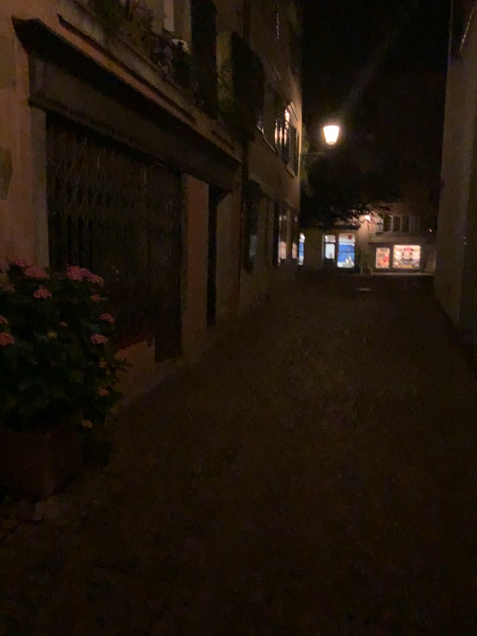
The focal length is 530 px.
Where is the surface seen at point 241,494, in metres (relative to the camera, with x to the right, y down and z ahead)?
(0.02, 1.08, 3.13)

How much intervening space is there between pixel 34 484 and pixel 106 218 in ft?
7.48

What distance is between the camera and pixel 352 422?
4273mm

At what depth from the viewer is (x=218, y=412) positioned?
177 inches

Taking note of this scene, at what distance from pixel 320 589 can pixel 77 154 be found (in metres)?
3.31

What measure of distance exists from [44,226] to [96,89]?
4.08ft

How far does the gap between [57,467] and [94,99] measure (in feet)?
8.71

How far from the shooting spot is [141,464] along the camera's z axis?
3449 millimetres

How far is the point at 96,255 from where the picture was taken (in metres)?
4.30

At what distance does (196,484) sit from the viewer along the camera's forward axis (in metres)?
3.23

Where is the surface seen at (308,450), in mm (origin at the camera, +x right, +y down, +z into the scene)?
(502, 987, 3770)

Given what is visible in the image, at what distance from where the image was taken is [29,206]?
10.9 ft

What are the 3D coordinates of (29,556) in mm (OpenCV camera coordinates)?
(-972, 1148, 2479)

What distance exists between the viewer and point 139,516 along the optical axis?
9.32ft

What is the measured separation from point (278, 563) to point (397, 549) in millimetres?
586

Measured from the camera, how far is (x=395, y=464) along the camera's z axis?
3.48 metres

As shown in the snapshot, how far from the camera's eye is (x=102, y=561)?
247cm

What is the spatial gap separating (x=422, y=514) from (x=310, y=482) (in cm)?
69
